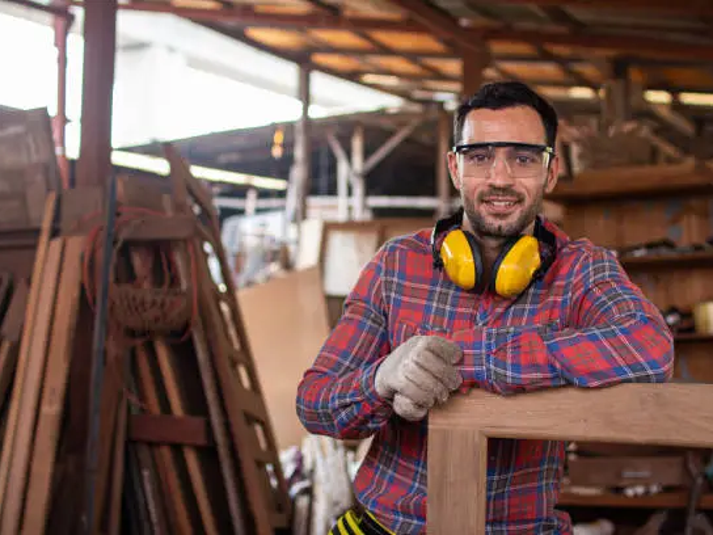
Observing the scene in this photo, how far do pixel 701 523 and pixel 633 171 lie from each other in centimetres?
224

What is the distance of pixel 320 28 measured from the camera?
923 centimetres

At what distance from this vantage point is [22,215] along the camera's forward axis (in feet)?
15.6

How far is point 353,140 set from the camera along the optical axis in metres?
14.3

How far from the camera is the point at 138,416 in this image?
4506 mm

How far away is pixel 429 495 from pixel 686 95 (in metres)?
10.3

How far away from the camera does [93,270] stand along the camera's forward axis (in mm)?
4333

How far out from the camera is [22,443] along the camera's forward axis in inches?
161

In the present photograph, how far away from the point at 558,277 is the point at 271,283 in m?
7.14

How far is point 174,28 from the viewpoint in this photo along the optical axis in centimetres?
1958

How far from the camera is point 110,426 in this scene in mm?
4300

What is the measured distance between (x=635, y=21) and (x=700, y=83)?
2.40 m

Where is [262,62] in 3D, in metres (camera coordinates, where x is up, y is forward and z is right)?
(4.73, 21.84, -2.16)

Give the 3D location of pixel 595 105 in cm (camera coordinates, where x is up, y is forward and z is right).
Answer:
(201, 1170, 297)

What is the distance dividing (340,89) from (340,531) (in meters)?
20.9

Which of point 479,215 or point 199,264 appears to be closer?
point 479,215

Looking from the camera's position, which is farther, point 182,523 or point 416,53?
point 416,53

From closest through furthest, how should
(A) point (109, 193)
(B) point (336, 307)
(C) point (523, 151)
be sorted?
(C) point (523, 151) → (A) point (109, 193) → (B) point (336, 307)

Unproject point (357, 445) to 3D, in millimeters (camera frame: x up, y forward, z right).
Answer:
(-1398, 7438, 5)

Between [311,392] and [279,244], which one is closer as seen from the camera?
[311,392]

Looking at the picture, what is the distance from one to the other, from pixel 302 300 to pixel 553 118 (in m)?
7.02

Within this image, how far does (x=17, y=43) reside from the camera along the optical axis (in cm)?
1842

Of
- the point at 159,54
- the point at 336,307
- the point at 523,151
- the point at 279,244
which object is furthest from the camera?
the point at 159,54
